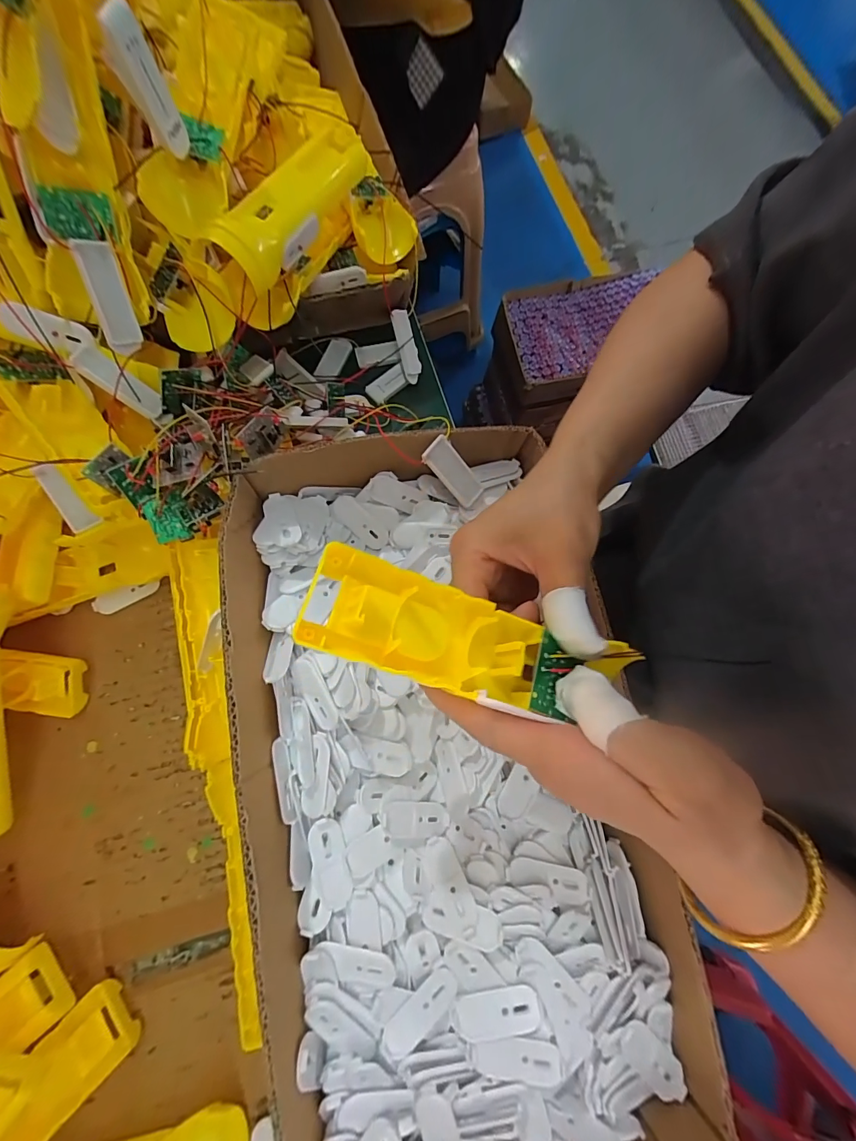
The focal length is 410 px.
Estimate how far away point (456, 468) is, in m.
0.283
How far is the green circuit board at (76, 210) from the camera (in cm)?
24.0
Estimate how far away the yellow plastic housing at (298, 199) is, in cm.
29.7
